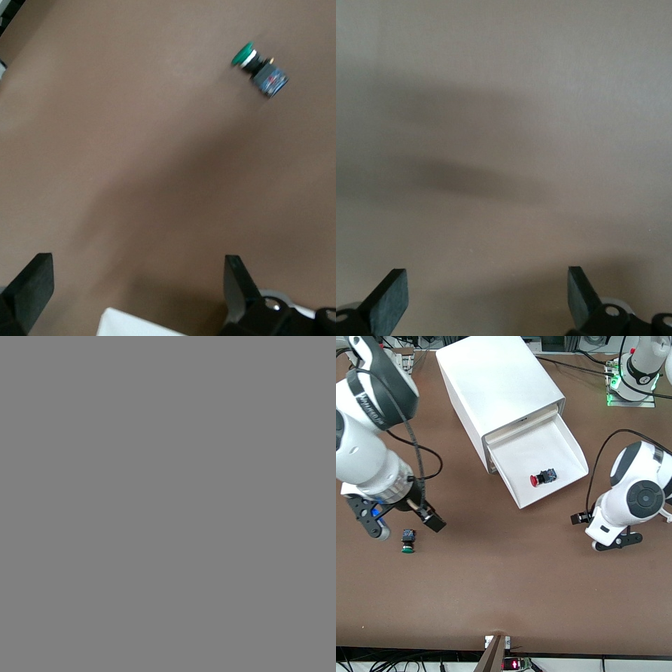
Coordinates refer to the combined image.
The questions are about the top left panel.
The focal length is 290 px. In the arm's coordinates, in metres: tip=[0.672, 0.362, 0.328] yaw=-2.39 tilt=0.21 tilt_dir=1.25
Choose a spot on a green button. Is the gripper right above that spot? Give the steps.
Green button: pixel (262, 68)
Spot straight below the gripper: (188, 149)
Offset right in the picture ≈ 0.105 m
Offset up in the picture ≈ 0.125 m
Picture right, in the arm's axes = (cos(yaw), sin(yaw)) = (cos(-2.39), sin(-2.39)) = (-0.731, -0.683)
Picture up, in the arm's axes = (-sin(yaw), cos(yaw)) = (0.683, -0.731)
Move = offset right · picture right + offset up · picture up = 0.105 · (-0.731, -0.683) + 0.125 · (0.683, -0.731) = (0.009, -0.163) m
New position = tip + move = (0.672, 0.362) + (0.009, -0.163) = (0.681, 0.199) m
Distance to move = √(0.009² + (-0.163)²) = 0.163 m
Lined up (within 0.02 m)? 0.163 ≥ 0.02, so no
